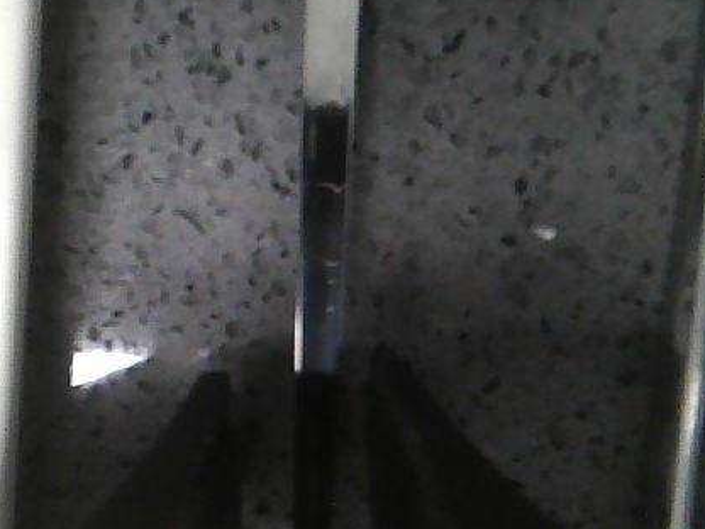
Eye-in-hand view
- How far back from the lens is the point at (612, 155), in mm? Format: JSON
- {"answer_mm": 127}
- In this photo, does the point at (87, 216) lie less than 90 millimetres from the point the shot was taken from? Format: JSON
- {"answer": false}
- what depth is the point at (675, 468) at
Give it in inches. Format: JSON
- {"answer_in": 5.2}
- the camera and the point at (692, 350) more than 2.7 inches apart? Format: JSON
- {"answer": true}
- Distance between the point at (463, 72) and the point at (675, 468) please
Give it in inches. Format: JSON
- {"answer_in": 2.6}
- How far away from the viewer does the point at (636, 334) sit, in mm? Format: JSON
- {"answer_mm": 129}
